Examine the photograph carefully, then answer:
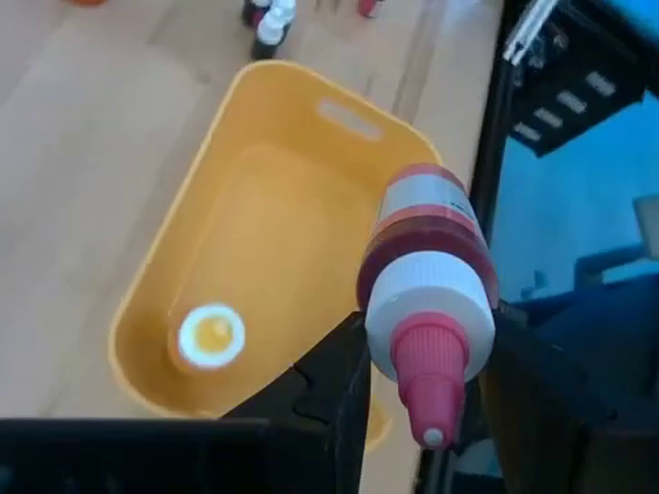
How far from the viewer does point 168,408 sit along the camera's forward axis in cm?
20.9

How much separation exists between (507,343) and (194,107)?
30.7 cm

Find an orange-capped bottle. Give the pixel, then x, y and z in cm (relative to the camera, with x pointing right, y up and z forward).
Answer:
(212, 336), at (-5.0, -3.9, 19.6)

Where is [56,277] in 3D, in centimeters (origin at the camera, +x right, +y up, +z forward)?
(-15.7, -1.8, 27.1)

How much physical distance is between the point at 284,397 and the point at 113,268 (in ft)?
0.83

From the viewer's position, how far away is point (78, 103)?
11.96 inches

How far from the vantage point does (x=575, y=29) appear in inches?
20.63

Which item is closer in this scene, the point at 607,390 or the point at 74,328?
the point at 607,390

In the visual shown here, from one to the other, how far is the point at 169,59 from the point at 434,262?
0.31 meters

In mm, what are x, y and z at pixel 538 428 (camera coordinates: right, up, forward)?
(32, -28, 66)

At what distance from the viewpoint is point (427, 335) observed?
0.08 meters

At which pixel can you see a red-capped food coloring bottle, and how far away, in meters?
(427, 297), 0.089 meters

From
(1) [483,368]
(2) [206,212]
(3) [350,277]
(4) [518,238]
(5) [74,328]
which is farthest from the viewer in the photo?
(4) [518,238]

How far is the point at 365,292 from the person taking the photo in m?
0.11

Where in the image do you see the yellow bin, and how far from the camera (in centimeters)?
[180,225], 24.8 centimeters

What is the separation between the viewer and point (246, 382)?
289 mm

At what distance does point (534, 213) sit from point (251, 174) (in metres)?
1.40

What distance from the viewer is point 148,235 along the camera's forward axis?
295mm

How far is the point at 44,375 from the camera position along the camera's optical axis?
10.05 inches

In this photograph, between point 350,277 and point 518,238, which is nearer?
point 350,277
